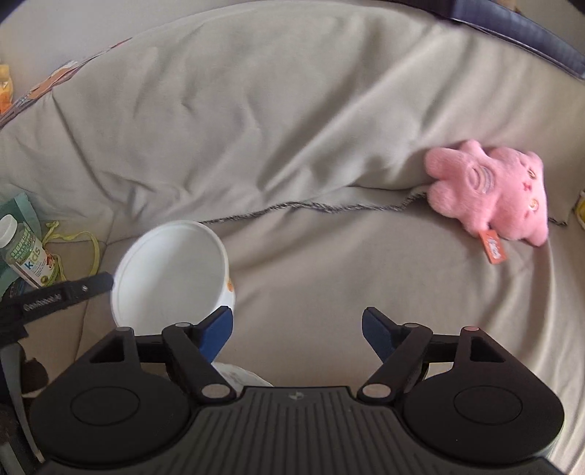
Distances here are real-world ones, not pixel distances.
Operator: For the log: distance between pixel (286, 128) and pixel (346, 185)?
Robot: Best guess: 11.7 cm.
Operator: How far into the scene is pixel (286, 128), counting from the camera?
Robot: Approximately 35.0 cm.
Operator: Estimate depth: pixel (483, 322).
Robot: The camera is 24.8 cm from pixel (483, 322).
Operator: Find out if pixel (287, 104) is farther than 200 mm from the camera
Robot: yes
